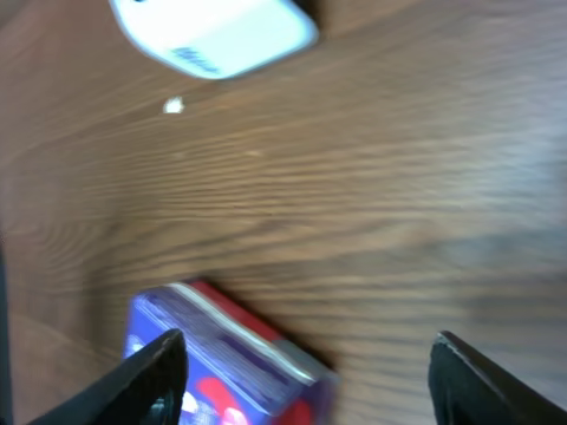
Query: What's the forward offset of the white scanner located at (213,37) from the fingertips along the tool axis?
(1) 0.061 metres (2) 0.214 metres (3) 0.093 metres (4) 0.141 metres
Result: 4
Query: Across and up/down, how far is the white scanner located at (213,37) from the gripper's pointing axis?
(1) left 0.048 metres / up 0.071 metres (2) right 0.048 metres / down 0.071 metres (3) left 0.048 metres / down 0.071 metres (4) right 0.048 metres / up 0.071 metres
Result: 1
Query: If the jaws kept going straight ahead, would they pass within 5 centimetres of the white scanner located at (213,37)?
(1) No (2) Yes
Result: 1
